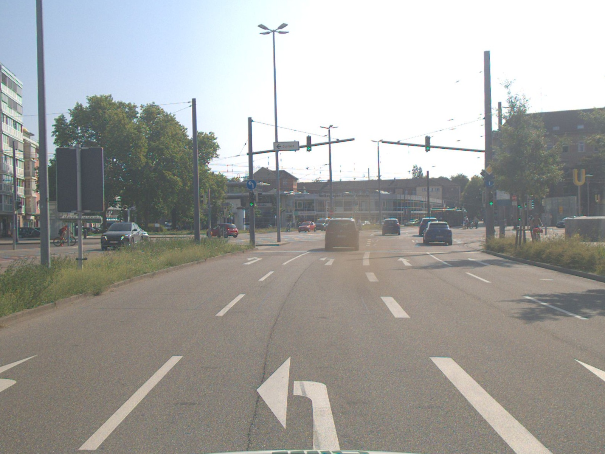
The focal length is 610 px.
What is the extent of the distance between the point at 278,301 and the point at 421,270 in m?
8.68

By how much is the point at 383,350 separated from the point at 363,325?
5.87ft

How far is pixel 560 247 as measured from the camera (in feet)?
70.4

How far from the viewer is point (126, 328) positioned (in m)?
8.77

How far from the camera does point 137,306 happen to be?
11214mm

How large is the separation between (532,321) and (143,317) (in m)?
6.26

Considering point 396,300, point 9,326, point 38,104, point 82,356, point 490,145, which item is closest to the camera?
point 82,356

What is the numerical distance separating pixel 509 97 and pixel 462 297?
17.3m

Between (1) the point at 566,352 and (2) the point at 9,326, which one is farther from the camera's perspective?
(2) the point at 9,326

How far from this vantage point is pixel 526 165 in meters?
27.5

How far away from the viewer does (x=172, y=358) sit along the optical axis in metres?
6.92

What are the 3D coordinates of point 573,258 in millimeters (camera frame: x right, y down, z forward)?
(8457, 927, 19257)

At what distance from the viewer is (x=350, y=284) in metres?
15.2

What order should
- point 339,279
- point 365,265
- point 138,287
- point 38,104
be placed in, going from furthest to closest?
point 365,265, point 339,279, point 138,287, point 38,104

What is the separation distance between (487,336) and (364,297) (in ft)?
14.4

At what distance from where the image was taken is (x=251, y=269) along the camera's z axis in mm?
19515

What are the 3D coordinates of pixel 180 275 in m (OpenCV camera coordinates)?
(-3.49, 1.32, 17.34)

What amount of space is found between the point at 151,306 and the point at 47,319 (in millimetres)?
2014

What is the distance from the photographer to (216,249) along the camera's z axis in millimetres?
24421

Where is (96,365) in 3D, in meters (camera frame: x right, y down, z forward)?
(-2.25, 1.44, 6.64)

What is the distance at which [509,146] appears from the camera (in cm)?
2685

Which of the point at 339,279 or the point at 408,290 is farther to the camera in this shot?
the point at 339,279
